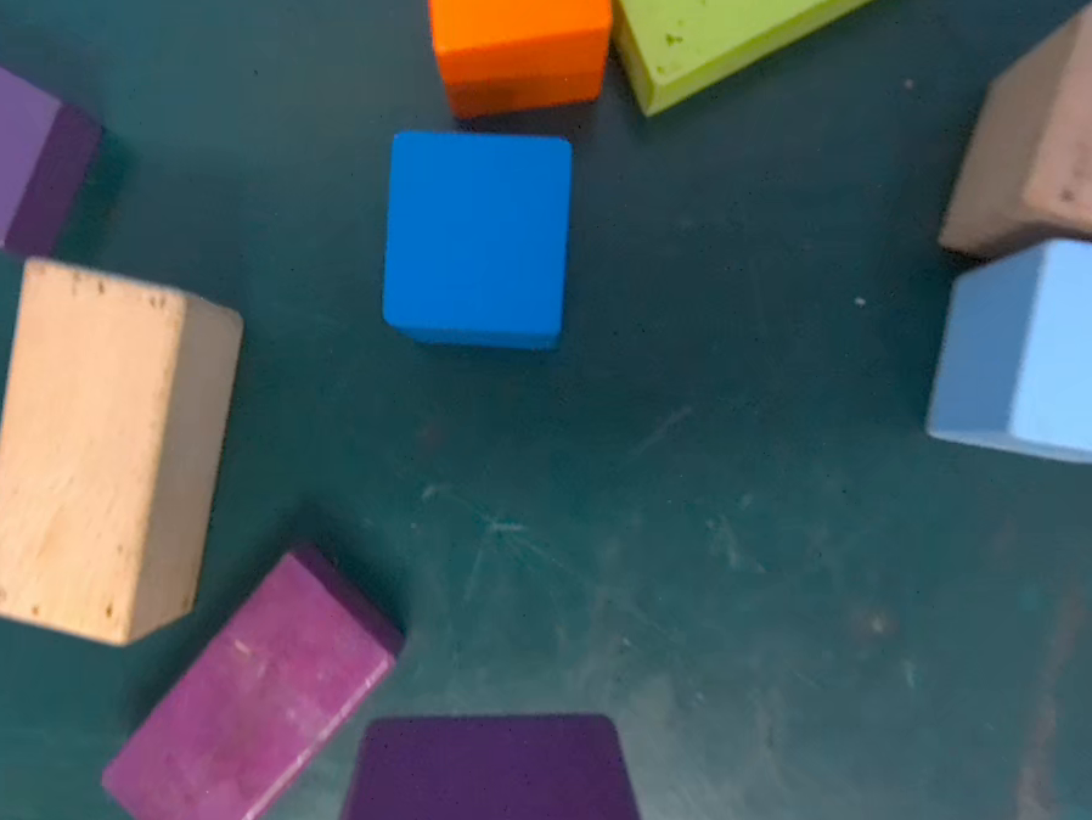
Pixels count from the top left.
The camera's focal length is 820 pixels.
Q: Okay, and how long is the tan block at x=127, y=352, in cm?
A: 5.8 cm
